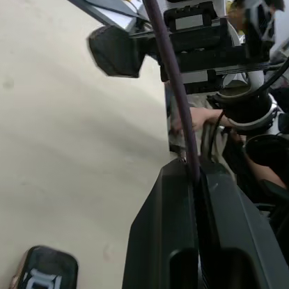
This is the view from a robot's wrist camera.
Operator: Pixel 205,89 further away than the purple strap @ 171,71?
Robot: yes
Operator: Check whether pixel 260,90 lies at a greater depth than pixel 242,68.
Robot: yes
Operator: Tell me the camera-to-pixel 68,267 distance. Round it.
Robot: ~18 centimeters
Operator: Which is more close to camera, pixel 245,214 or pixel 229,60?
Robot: pixel 245,214
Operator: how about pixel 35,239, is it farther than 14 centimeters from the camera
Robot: yes
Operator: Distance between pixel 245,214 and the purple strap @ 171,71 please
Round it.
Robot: ~4 centimeters
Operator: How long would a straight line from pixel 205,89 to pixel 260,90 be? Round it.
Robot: ~15 centimeters
